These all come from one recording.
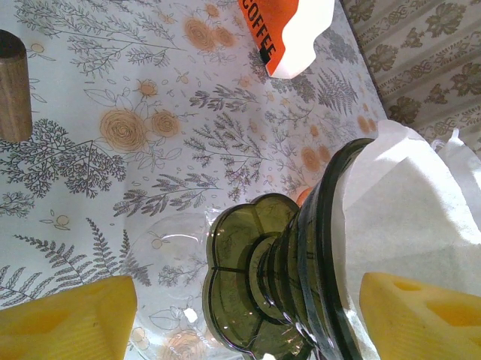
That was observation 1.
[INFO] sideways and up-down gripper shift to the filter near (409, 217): right by 7.0 centimeters, up by 0.3 centimeters
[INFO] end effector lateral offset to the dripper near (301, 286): right by 1.7 centimeters
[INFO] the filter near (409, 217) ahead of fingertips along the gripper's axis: 3.6 centimeters
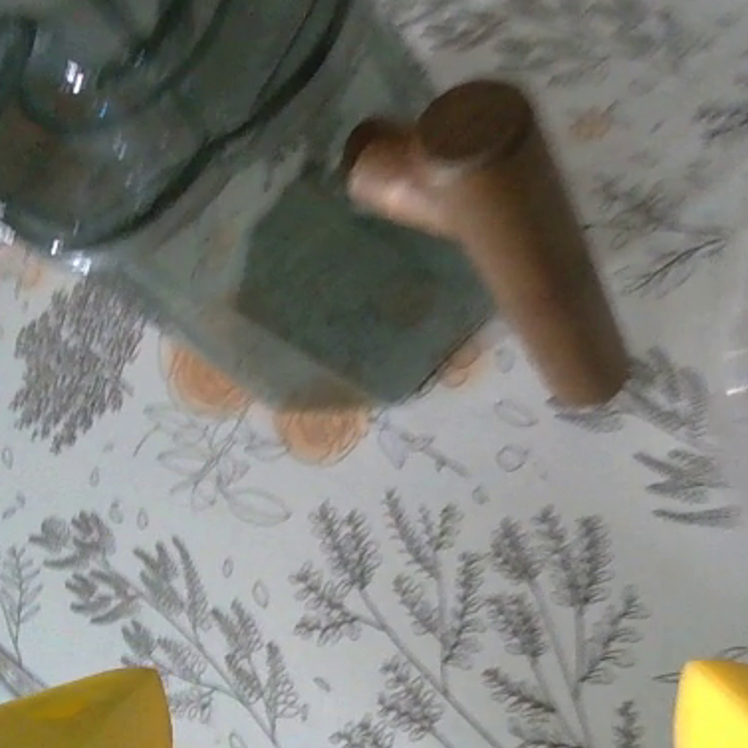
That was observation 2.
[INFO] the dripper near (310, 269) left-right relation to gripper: left
